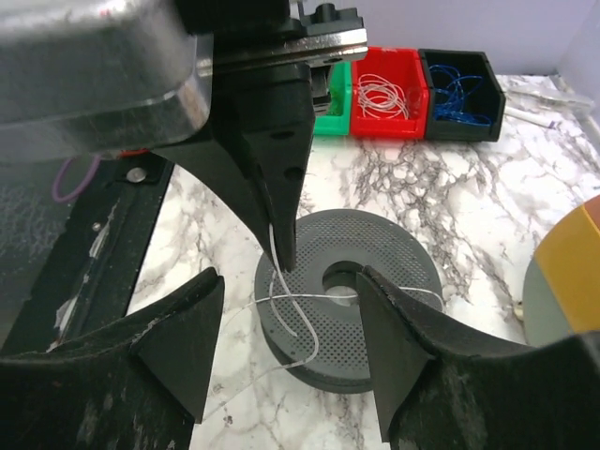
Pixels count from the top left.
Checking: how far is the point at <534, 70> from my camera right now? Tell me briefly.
Its depth is about 31.5 in.
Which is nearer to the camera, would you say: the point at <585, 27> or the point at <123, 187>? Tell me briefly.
the point at <123, 187>
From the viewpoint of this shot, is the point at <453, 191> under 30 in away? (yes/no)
yes
